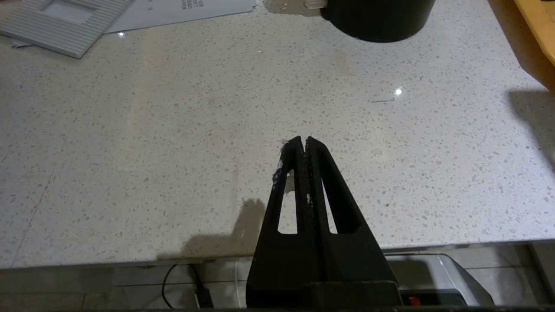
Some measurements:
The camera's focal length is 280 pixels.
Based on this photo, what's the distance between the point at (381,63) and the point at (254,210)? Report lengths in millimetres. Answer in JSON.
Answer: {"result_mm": 221}
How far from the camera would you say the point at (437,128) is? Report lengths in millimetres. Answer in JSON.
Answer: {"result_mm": 283}
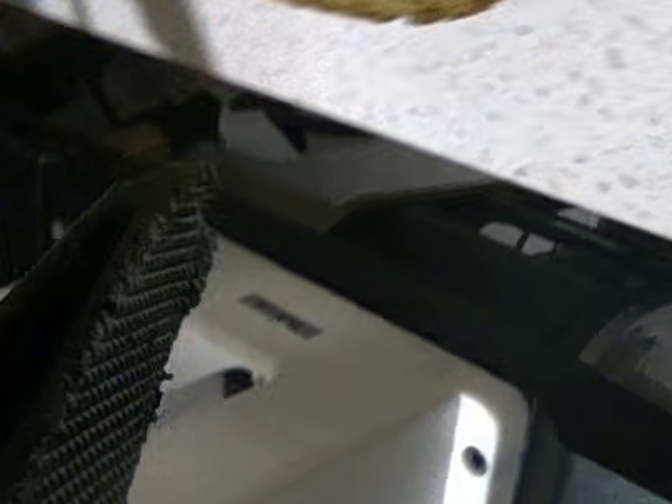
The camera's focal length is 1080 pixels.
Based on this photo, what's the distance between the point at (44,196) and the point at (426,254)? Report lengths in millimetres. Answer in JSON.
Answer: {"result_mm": 192}
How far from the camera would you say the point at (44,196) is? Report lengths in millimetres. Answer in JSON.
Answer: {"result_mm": 547}
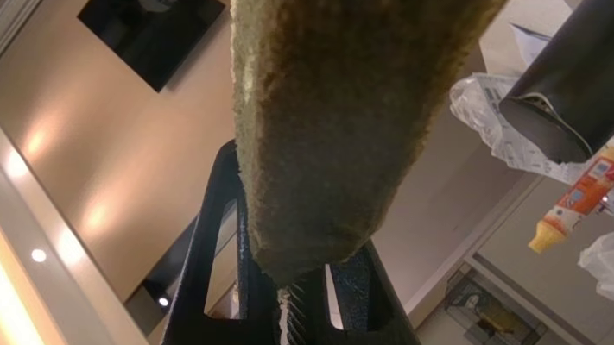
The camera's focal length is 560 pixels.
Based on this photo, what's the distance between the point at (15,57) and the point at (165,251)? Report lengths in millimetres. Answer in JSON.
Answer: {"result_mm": 2272}
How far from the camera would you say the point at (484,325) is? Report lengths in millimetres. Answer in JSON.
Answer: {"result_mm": 2406}
